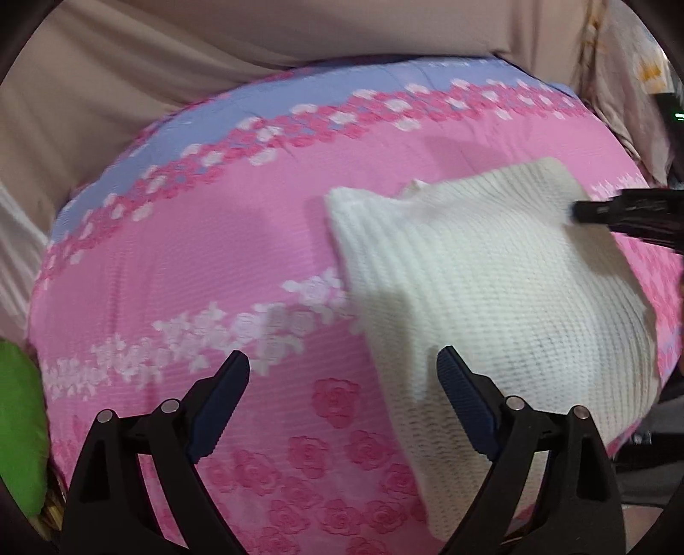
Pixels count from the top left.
Operator: Find the distance between the point at <443, 74> and the camera. (in centimetres) Round it.
Robot: 38
Operator: Which has the larger depth value, the point at <405, 73> or the point at <245, 257>?
Robot: point at <405, 73>
Operator: is the point at <144, 261> behind the point at <532, 393> depth-wise
Robot: Yes
Operator: Less than 8 cm from the camera: is that where the point at <235, 440> is?
Robot: No
Operator: How far is the point at <532, 393> away from the point at <245, 257>, in centimetres? Round it.
Robot: 26
Operator: distance from camera to the point at <246, 124>, in centimetres? Round it.
Robot: 36
